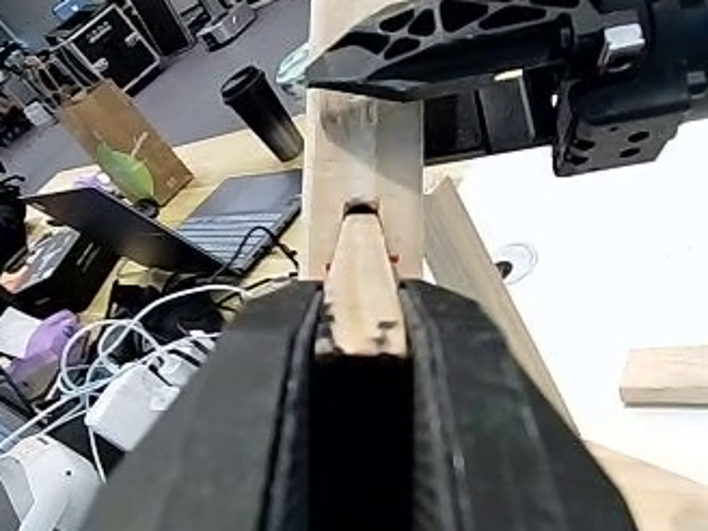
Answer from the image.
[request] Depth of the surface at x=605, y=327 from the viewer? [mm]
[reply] Approximately 517 mm.
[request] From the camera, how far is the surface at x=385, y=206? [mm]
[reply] Approximately 161 mm.
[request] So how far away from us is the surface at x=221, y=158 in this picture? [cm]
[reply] Approximately 143.8 cm.
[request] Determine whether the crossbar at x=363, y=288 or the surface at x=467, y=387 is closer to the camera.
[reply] The surface at x=467, y=387.
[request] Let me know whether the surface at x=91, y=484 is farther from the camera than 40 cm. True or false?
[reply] True.
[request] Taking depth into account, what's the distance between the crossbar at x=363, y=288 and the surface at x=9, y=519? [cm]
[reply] Approximately 63.7 cm.
